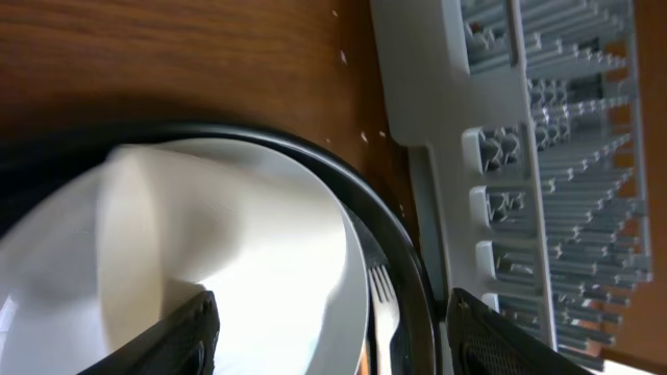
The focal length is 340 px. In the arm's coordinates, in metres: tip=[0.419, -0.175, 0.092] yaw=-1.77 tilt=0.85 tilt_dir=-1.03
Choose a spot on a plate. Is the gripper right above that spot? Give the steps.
Plate: at (54, 332)
Going straight down, the gripper lands at: (204, 265)
Error right in the image ~ -0.058 m
Error up in the image ~ -0.021 m
Image right, in the arm's axes = (cos(yaw), sin(yaw)) = (cos(-1.77), sin(-1.77)) = (-0.198, -0.980)
Image up, in the arm's axes = (-sin(yaw), cos(yaw)) = (0.980, -0.198)
Move = error right * image right + error up * image up = -0.058 * (-0.198, -0.980) + (-0.021) * (0.980, -0.198) = (-0.009, 0.061) m
Goal = tip + move = (0.419, -0.175) + (-0.009, 0.061) = (0.410, -0.114) m
Length of the move = sqrt((-0.009)**2 + 0.061**2) = 0.062 m
Lined up (within 0.02 m)? 0.062 >= 0.02, so no
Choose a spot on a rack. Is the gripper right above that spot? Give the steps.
Rack: at (501, 97)
Going straight down, the gripper lands at: (204, 265)
Error right in the image ~ 0.155 m
Error up in the image ~ 0.103 m
Image right, in the arm's axes = (cos(yaw), sin(yaw)) = (cos(-1.77), sin(-1.77)) = (-0.198, -0.980)
Image up, in the arm's axes = (-sin(yaw), cos(yaw)) = (0.980, -0.198)
Move = error right * image right + error up * image up = 0.155 * (-0.198, -0.980) + 0.103 * (0.980, -0.198) = (0.070, -0.172) m
Goal = tip + move = (0.419, -0.175) + (0.070, -0.172) = (0.489, -0.347) m
Length of the move = sqrt(0.070**2 + (-0.172)**2) = 0.186 m
Lined up (within 0.02 m)? 0.186 >= 0.02, so no
